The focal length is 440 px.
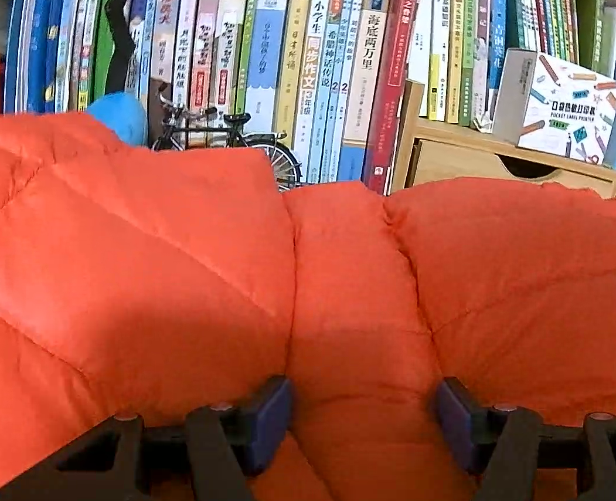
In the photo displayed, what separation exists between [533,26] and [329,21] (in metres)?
0.227

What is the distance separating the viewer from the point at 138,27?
0.323 meters

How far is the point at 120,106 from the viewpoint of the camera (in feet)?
1.018

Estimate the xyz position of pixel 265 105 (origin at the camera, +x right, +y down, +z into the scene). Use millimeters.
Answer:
(-42, -135, 392)

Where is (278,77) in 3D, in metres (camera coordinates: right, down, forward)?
(-0.031, -0.161, 0.384)

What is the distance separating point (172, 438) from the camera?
0.087 m

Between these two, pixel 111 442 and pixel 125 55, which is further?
pixel 125 55

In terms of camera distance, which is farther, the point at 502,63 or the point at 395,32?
the point at 502,63

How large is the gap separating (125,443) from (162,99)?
0.332 meters

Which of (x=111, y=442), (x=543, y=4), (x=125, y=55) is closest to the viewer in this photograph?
(x=111, y=442)

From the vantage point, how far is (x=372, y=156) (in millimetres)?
377

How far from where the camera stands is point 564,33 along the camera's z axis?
1.242 ft

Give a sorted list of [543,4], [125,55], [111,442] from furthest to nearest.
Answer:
[543,4] > [125,55] > [111,442]

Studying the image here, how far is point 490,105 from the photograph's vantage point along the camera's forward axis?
413mm

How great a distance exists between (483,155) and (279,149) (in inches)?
7.20

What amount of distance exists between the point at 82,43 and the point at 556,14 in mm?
468

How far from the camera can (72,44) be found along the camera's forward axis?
0.301 m

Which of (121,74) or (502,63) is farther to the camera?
(502,63)

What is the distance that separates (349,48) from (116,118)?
0.206 m

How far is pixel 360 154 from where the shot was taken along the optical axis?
1.311ft

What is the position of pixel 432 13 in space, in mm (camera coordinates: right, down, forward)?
(114, -237, 375)

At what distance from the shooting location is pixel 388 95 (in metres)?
0.349

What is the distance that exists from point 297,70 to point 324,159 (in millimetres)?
88
